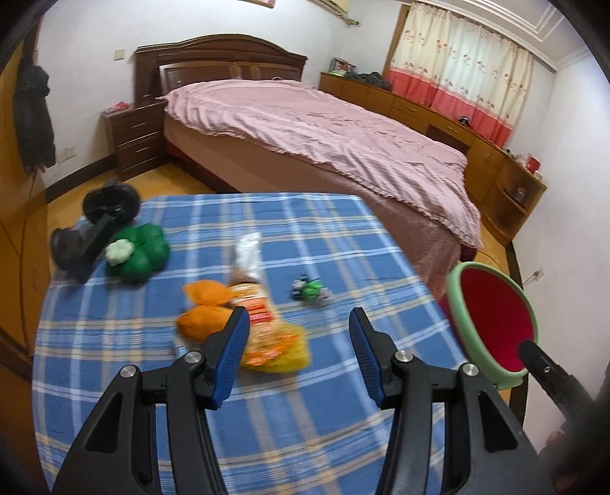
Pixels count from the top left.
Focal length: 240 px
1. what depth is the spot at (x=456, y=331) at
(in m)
0.265 metres
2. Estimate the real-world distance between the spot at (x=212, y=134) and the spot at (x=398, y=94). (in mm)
2639 millimetres
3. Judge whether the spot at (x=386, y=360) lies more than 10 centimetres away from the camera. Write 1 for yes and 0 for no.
0
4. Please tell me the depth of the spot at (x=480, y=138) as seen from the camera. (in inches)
75.2 inches
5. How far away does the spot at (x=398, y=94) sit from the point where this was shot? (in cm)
239.1 centimetres
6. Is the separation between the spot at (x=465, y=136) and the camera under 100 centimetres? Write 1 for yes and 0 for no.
0
